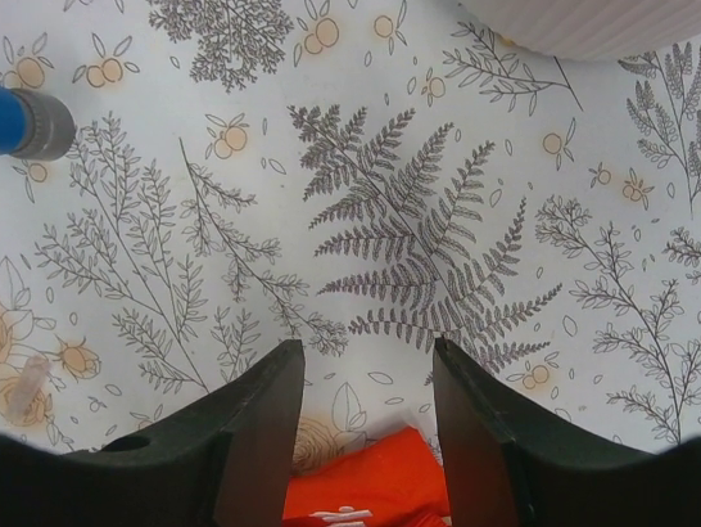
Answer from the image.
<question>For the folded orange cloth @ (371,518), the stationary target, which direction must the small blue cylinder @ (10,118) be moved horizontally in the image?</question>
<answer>right</answer>
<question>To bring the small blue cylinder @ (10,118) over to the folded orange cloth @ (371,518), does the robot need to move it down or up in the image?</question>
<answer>down</answer>
